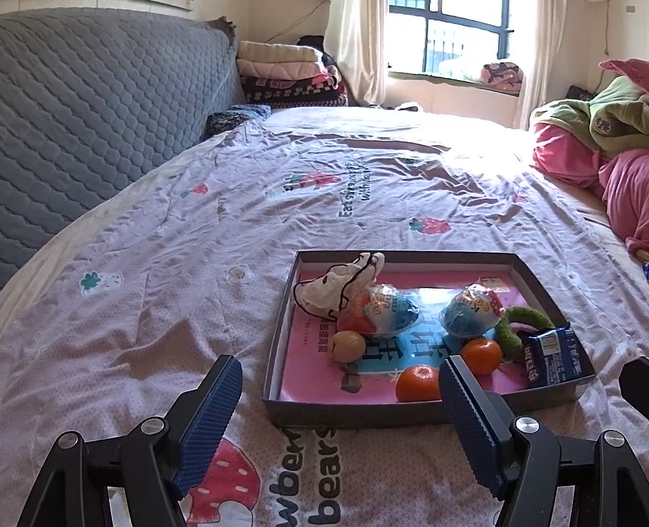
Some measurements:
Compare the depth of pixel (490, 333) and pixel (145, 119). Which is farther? Pixel (145, 119).
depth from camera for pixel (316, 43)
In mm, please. 2236 mm.
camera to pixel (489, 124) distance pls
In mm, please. 1360 mm.
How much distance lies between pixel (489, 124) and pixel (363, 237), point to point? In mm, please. 1323 mm.
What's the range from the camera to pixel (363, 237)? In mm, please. 498 mm.
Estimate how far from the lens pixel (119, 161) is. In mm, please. 725 mm.
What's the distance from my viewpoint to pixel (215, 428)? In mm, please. 87 mm.
